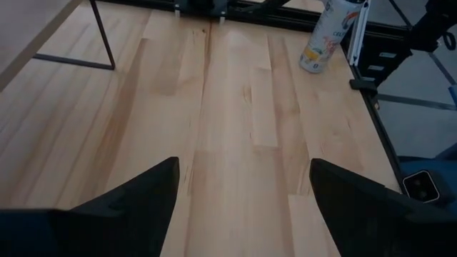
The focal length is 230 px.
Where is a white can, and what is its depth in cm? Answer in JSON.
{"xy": [341, 11], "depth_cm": 39.1}
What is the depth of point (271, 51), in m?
0.525
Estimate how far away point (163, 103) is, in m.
0.393
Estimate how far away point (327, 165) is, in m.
0.095
